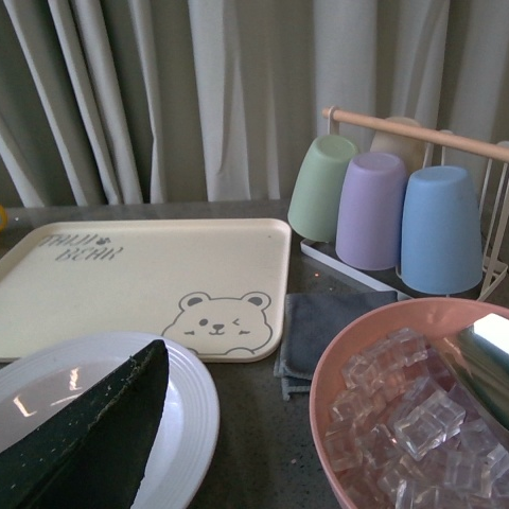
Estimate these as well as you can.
Give the depth of the grey cloth located at 316,317 relative to the camera. [m] Format: JSON
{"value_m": 0.431}
